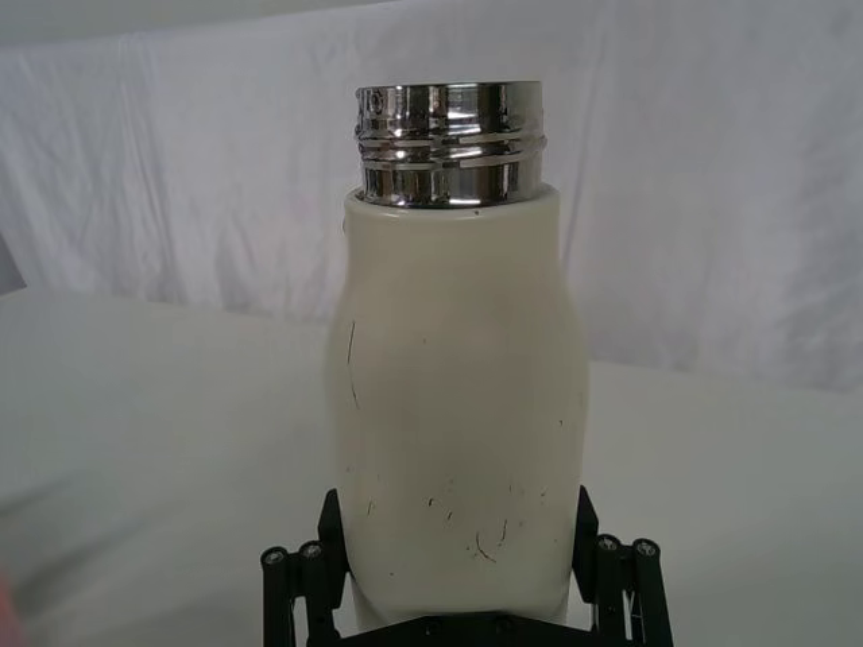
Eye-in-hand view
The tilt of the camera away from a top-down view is 66°.
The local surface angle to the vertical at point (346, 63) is 4°.
